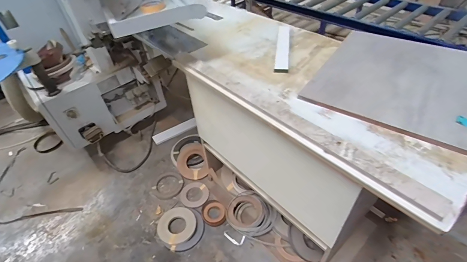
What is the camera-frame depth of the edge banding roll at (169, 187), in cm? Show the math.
Edges: (151, 186), (183, 186)
True size parallel to the image plane ≈ 21.8 cm
Size in the image = 183 − 151 = 32 px
Focal length ≈ 260 px
Depth = focal length × true size / size in the image = 260 × 21.8 / 32 = 177.1 cm
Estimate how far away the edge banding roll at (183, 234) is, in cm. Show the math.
Edges: (157, 225), (196, 225)
True size parallel to the image plane ≈ 23.4 cm
Size in the image = 196 − 157 = 39 px
Depth = focal length × true size / size in the image = 260 × 23.4 / 39 = 156.0 cm
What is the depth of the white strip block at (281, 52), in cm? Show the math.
Edges: (284, 25), (280, 72)
True size parallel to the image plane ≈ 21.2 cm
Size in the image = √((284 − 280)² + (72 − 25)²) = 47 px
Depth = focal length × true size / size in the image = 260 × 21.2 / 47 = 117.3 cm
